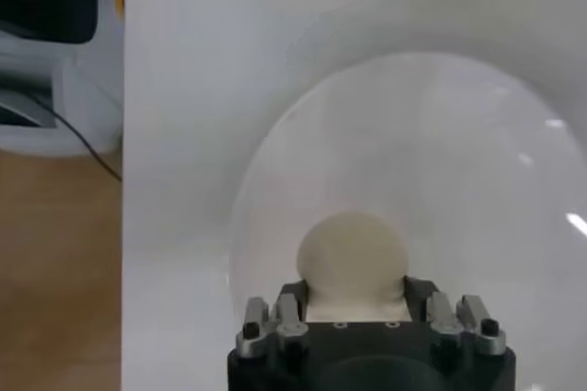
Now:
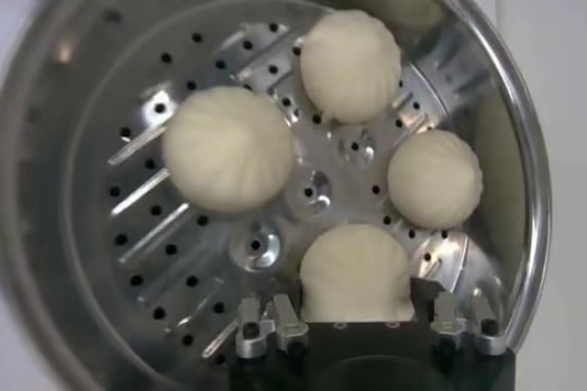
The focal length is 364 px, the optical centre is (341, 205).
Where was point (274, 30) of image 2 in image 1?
out of view
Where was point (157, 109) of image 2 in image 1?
out of view
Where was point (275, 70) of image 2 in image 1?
out of view
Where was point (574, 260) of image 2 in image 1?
out of view
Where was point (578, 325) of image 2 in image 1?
out of view
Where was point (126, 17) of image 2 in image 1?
out of view
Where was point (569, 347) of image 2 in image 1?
out of view
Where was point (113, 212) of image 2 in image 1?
out of view
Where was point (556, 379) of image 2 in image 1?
out of view
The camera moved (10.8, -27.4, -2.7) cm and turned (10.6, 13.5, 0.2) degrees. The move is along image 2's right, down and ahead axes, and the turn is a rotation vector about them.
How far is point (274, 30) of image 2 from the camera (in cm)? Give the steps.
In image 1: out of view, so can't triangulate
Depth by eye ≈ 25.9 cm
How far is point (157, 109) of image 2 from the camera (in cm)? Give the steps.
In image 1: out of view, so can't triangulate
Depth by eye ≈ 22.1 cm
